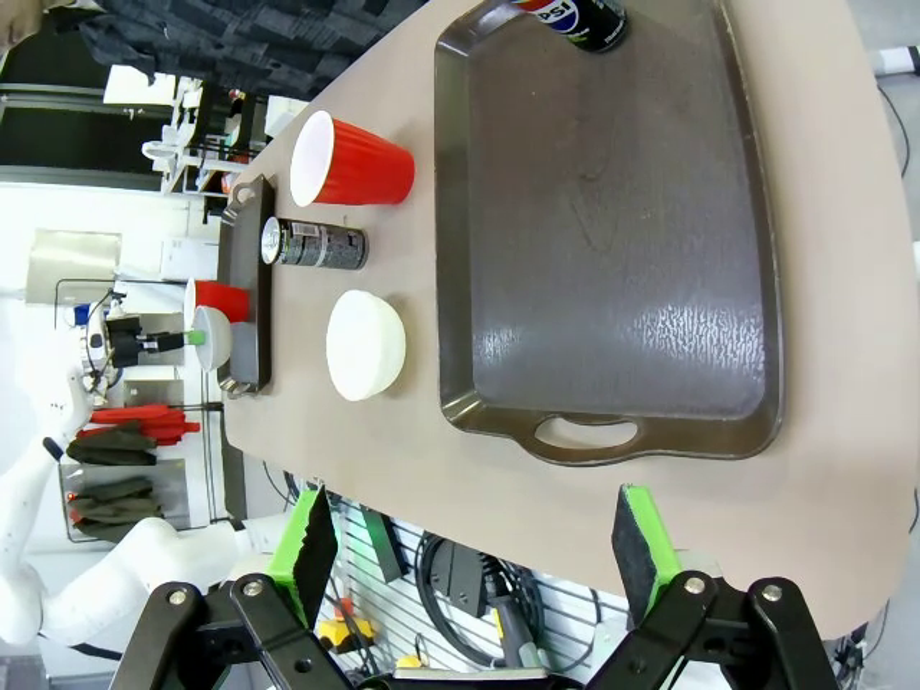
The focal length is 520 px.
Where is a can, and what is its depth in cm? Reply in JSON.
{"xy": [292, 243], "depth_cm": 53.2}
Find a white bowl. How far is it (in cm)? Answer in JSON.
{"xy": [365, 337], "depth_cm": 52.1}
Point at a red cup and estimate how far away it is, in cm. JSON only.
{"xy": [342, 164], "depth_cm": 45.9}
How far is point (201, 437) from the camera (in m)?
4.04
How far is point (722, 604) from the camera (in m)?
0.09
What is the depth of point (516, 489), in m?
0.42
